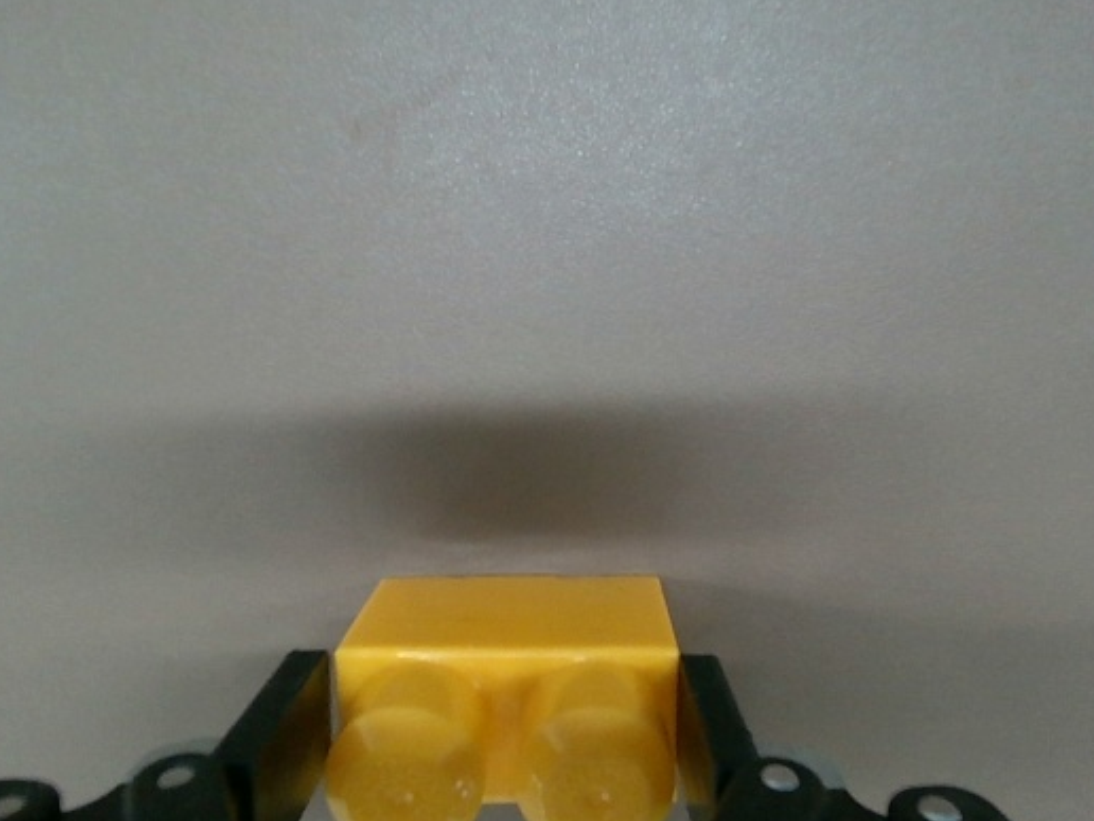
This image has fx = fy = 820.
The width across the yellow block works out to 6 cm.
